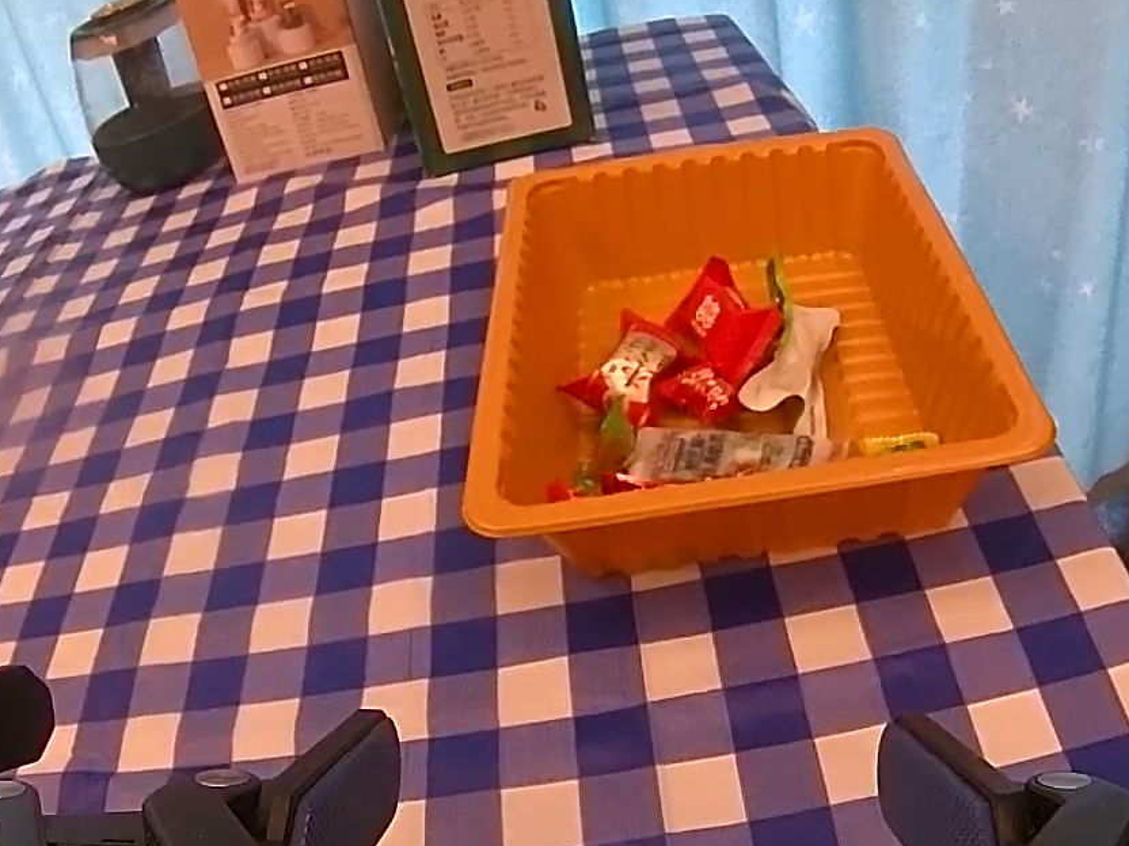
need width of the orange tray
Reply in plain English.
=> The orange tray is roughly 21.5 cm across.
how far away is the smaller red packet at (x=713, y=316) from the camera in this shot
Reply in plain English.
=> The distance from the camera to the smaller red packet at (x=713, y=316) is 48.2 cm.
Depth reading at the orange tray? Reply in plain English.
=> Along the camera's viewing axis, the orange tray is 55.4 cm out.
